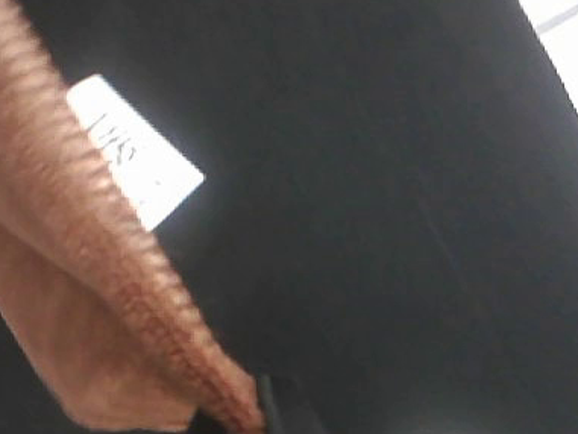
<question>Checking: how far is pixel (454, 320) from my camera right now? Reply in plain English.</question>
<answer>66.8cm, roughly.</answer>
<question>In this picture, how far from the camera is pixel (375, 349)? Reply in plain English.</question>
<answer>Estimated at 61.1cm.</answer>
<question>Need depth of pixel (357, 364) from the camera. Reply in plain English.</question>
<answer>Approximately 59.8cm.</answer>
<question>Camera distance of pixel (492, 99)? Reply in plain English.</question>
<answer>Pixel (492, 99) sits about 75.7cm away.</answer>
